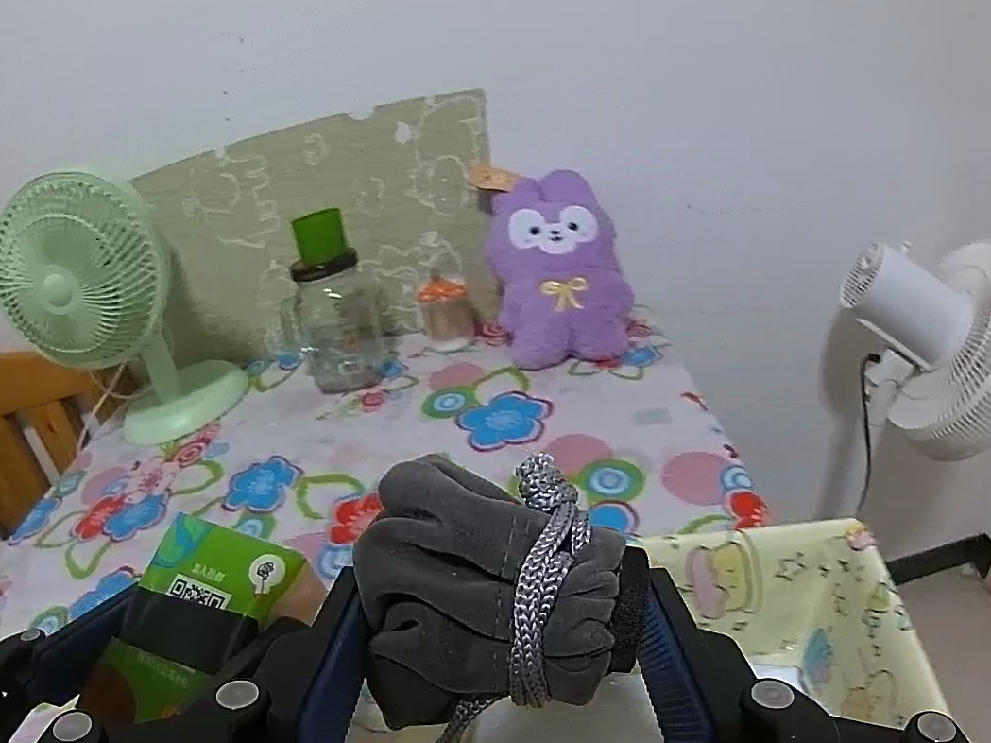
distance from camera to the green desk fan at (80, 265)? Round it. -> 42 centimetres.
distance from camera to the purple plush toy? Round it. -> 56 centimetres.
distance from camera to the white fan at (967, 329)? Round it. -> 50 centimetres.
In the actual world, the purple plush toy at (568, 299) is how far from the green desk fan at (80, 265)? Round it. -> 48 centimetres.
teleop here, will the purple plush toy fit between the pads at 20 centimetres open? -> Yes.
